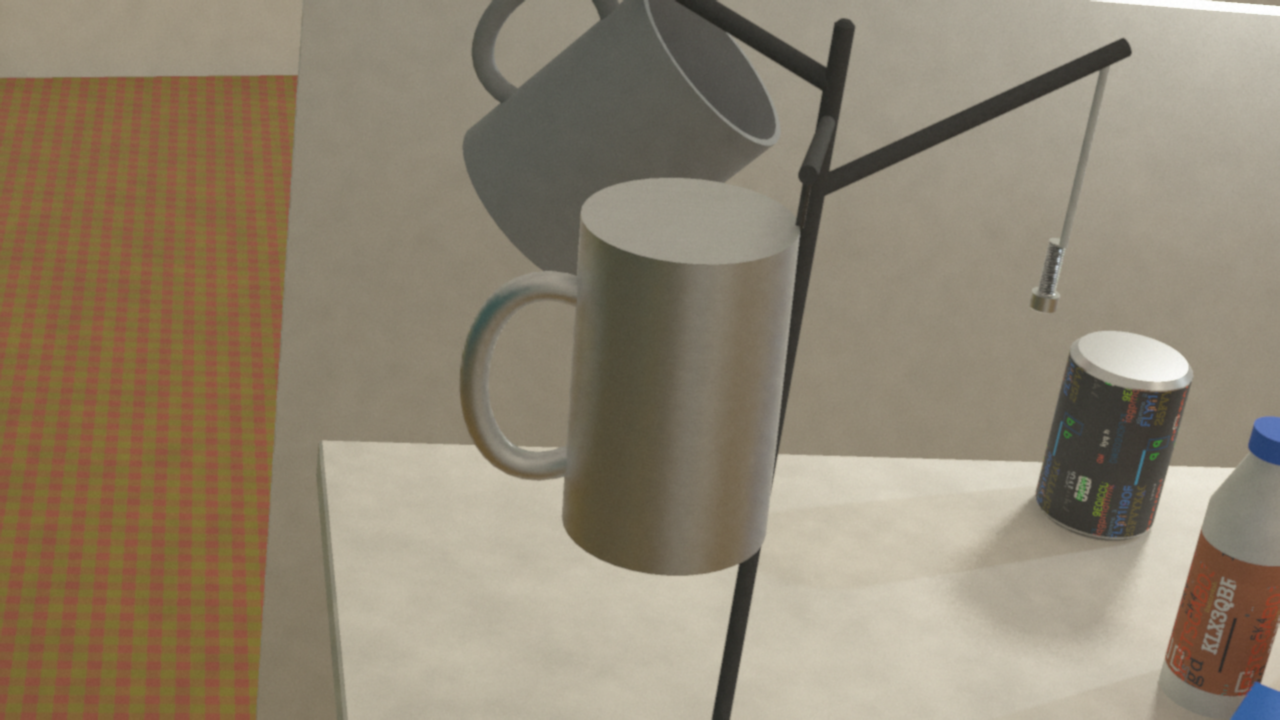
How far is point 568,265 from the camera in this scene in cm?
96.3

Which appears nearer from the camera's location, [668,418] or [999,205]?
[668,418]

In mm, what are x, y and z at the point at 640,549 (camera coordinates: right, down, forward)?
(0, 62, 723)

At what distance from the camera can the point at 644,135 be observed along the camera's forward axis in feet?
3.027

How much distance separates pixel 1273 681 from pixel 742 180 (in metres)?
0.556

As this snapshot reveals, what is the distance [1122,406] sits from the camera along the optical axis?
4.272 ft

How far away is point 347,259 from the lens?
157.4 centimetres

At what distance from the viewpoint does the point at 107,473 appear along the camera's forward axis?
2.710 meters

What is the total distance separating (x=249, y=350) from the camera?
10.005 feet

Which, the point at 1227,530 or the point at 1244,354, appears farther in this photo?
the point at 1244,354

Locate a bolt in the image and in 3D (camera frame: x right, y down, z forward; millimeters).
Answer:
(1045,291), at (177, -30, 967)

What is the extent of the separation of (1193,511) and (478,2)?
0.580 meters

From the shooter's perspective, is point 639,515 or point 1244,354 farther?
point 1244,354

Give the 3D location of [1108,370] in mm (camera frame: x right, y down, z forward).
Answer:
(276, 6, 1304)

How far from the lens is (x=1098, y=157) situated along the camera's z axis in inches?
64.56

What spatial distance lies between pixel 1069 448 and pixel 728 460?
0.660 m

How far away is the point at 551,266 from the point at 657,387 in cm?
27.3

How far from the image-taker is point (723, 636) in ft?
3.927
